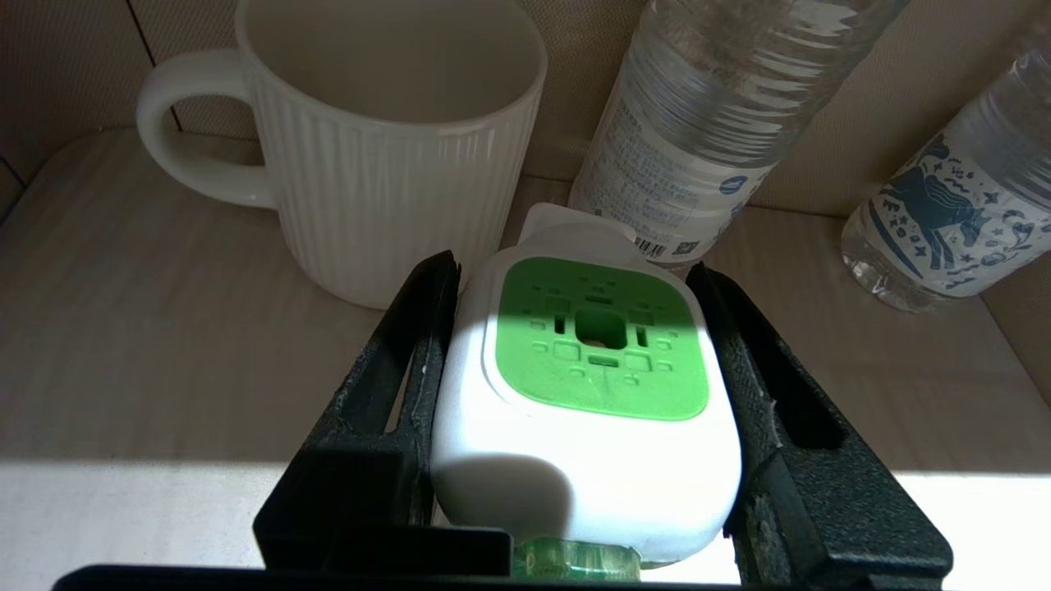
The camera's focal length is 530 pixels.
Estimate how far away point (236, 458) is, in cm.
17.3
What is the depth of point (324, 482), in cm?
6.8
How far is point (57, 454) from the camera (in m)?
0.164
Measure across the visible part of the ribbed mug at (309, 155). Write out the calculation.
True size ≈ 13.2 cm
Edge pixels: (150, 155), (525, 155)
Apparent size = 525 − 150 = 375 px
